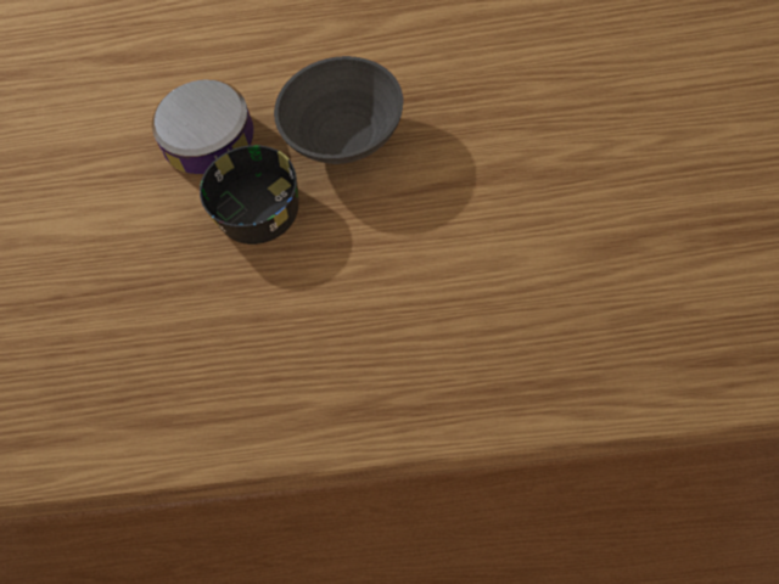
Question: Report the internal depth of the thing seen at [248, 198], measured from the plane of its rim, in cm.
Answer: 3.2

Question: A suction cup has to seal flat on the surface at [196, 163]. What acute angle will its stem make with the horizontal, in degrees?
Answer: 0

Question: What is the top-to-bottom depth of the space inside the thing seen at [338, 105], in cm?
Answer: 3.9

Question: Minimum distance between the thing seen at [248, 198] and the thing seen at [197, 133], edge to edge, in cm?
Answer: 1.2

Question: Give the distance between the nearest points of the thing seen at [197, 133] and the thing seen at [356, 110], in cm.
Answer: 3.1

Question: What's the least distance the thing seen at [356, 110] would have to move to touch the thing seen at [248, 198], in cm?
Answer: 0.8

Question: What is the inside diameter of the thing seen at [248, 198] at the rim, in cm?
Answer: 7.9

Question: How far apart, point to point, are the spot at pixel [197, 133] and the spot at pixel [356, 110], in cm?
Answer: 14.0

